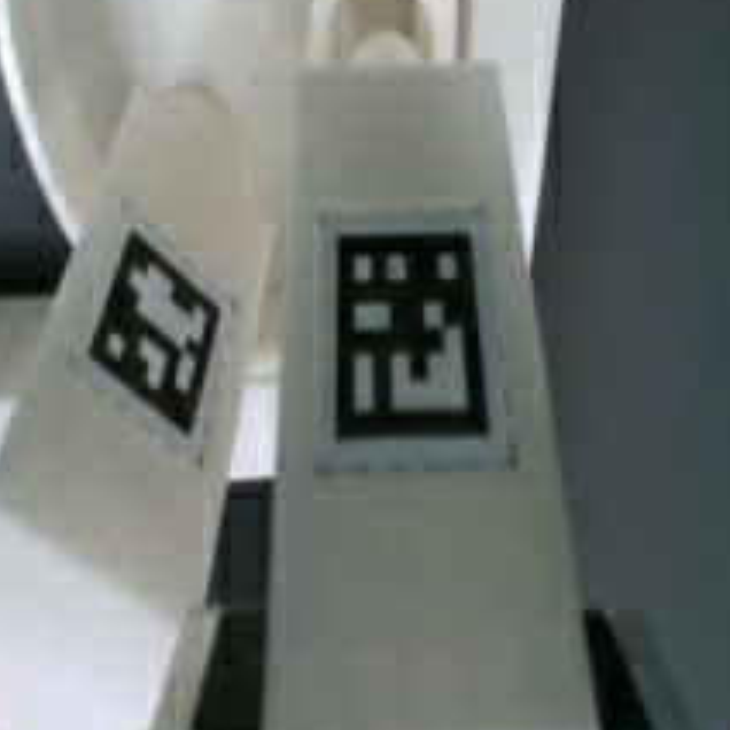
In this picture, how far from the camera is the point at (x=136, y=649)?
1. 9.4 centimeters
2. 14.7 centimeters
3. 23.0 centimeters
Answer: 1
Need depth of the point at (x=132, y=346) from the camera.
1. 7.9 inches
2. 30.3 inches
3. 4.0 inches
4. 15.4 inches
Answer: 3
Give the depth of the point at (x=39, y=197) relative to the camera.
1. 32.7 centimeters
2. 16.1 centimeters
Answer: 2
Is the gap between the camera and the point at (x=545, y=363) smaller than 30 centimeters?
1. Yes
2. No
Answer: 1
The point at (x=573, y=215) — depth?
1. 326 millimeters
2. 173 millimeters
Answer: 2
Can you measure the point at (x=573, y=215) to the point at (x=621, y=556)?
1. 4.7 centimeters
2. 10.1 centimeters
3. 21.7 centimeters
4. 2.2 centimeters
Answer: 2
